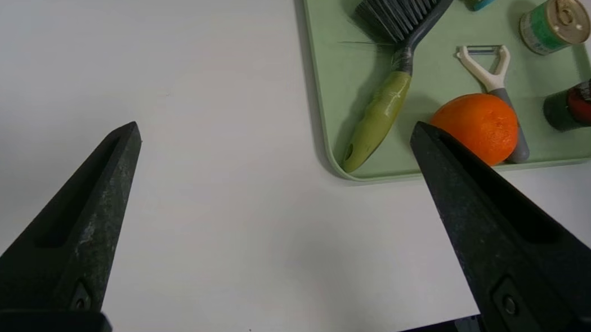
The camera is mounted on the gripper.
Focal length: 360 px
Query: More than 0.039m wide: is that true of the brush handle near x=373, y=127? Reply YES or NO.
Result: NO
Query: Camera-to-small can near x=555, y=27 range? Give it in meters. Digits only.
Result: 0.426
